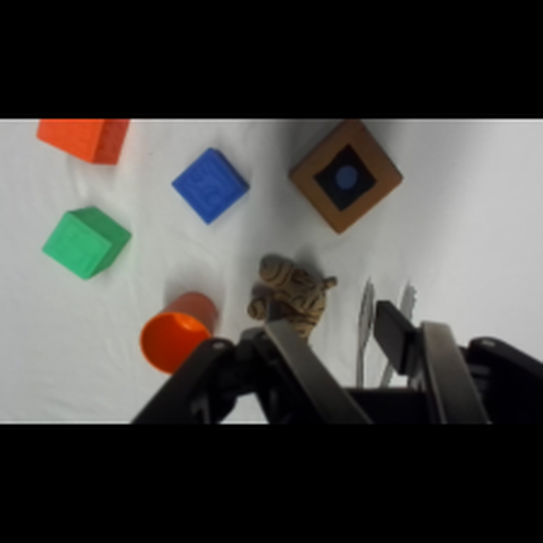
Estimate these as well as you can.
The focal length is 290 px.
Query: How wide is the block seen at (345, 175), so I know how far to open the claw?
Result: 8.8 centimeters.
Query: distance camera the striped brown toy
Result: 32.4 centimeters.
